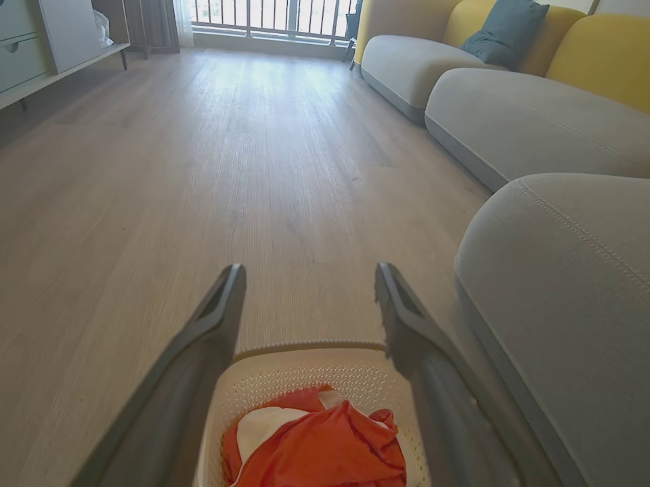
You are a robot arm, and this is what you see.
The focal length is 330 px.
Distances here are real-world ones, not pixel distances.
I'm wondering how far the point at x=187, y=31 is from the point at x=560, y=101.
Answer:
Roughly 281.7 centimetres.
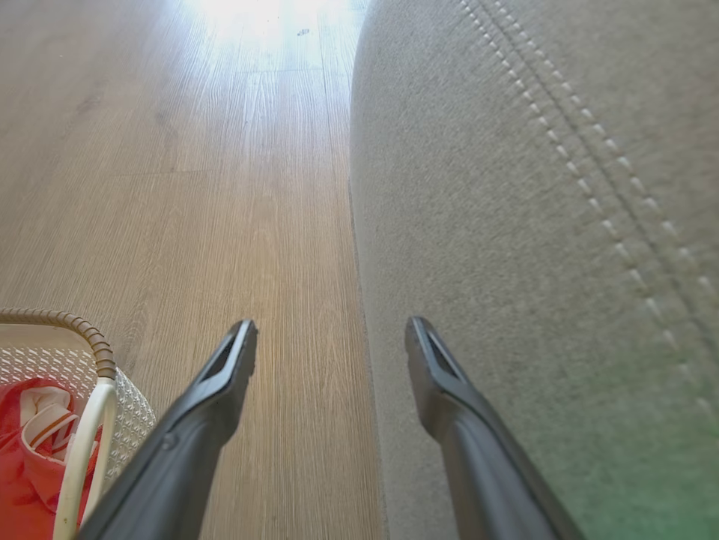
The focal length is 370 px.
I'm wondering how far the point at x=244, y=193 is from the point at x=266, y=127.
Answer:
Roughly 16.0 centimetres.
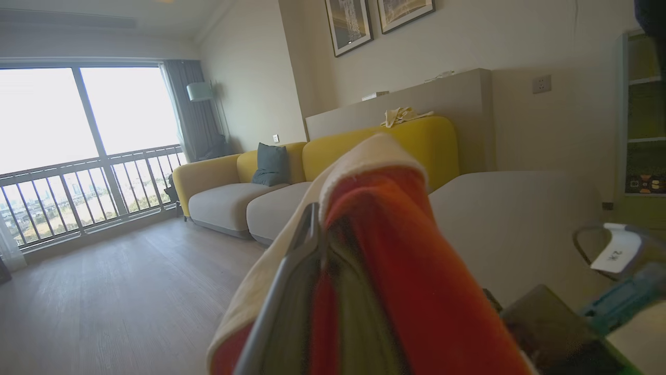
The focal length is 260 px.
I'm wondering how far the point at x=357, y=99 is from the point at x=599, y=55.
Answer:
Roughly 146.2 centimetres.
